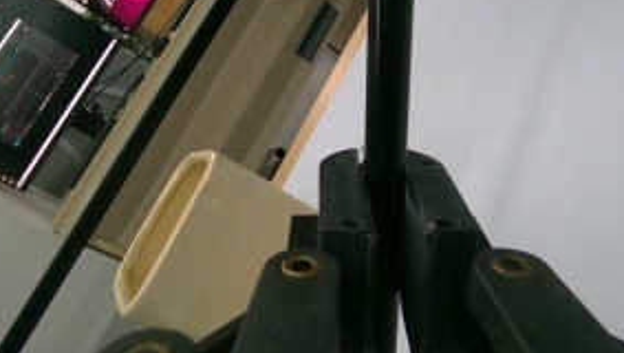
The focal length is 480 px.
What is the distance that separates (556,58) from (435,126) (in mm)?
79

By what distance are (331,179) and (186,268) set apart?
130 millimetres

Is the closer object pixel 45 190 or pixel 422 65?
pixel 422 65

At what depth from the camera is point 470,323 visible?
7.4cm

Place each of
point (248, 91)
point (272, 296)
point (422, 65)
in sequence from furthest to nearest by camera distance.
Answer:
1. point (248, 91)
2. point (422, 65)
3. point (272, 296)

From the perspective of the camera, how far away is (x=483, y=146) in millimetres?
242

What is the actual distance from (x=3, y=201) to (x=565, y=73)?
148.8 centimetres

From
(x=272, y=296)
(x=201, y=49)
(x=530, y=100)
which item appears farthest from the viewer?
(x=201, y=49)

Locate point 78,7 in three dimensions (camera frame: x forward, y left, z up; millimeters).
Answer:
(1644, 801, 579)

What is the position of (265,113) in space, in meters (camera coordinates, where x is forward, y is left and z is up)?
(1.551, 0.148, 0.204)

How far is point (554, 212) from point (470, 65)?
0.132m

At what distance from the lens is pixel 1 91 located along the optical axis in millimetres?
1568

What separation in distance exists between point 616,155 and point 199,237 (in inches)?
6.71

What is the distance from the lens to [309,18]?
1.581 metres

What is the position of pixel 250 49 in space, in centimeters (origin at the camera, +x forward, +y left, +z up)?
(149.7, 19.2, 39.8)

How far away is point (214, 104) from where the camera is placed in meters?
1.466

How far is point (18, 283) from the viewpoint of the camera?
4.078ft

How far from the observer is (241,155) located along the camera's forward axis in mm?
1524

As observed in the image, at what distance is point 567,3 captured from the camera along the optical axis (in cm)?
24.3

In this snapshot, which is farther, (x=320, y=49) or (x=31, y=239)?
(x=320, y=49)

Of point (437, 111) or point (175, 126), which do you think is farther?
point (175, 126)

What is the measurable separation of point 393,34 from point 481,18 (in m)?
0.252

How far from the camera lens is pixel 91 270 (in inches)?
52.20
